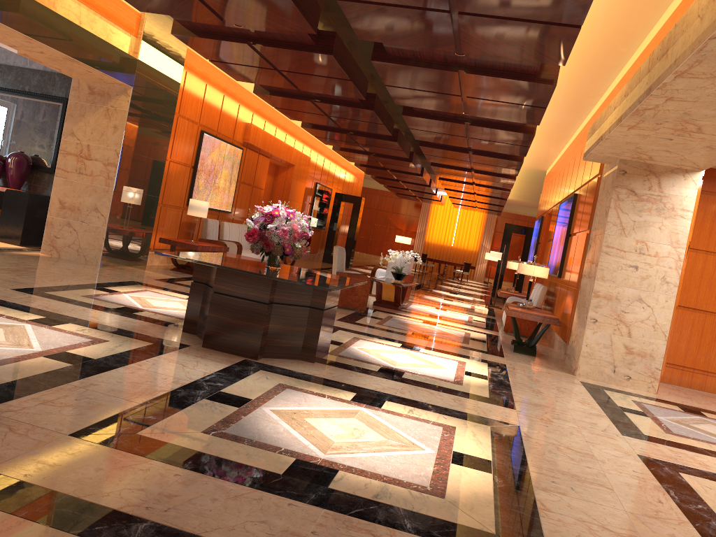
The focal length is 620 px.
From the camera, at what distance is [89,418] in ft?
10.7

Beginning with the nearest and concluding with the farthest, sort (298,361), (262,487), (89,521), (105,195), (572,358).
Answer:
1. (89,521)
2. (262,487)
3. (298,361)
4. (572,358)
5. (105,195)

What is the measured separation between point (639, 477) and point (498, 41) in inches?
156

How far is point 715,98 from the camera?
4.68 meters

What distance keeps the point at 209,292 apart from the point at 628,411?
4245 millimetres

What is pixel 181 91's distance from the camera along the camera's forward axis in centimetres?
1074

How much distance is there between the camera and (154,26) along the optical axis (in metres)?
9.50

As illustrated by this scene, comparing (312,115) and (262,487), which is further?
(312,115)

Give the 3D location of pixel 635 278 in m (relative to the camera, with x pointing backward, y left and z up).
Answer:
(-7.54, -3.38, -0.42)

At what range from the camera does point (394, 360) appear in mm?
6446

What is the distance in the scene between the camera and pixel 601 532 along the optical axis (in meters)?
3.07

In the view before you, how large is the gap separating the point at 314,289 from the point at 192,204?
5.58m

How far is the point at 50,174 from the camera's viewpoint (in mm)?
10704

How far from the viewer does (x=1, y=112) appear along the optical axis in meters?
10.9

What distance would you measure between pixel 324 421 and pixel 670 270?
5.36 meters

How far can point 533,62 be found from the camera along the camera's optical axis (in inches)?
261

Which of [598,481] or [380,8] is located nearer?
[598,481]

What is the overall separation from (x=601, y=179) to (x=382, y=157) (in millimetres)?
8147

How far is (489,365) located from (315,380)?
2.95 metres

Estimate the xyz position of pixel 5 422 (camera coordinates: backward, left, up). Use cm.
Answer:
(-301, 171, -87)

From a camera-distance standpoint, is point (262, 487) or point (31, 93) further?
point (31, 93)

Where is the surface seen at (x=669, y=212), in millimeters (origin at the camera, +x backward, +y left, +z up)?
(-7482, -3762, 372)

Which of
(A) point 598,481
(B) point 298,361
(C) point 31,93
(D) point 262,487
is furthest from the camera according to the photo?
(C) point 31,93
